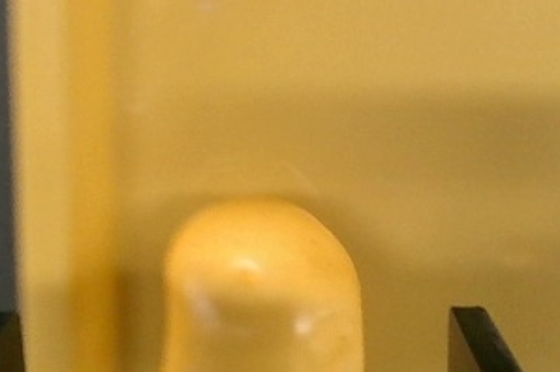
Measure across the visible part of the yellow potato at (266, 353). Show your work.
True size ≈ 6.2 cm
Edges: (162, 353), (363, 353)
Size in the image = 363 - 162 = 201 px
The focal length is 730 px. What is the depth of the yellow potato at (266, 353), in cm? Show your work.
Depth = focal length × true size / size in the image = 730 × 6.2 / 201 = 22.5 cm
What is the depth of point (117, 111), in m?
0.23
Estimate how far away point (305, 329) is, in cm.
20.9
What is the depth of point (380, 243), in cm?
25.2
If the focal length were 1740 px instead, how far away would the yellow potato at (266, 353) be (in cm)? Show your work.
Depth = focal length × true size / size in the image = 1740 × 6.2 / 201 = 53.7 cm
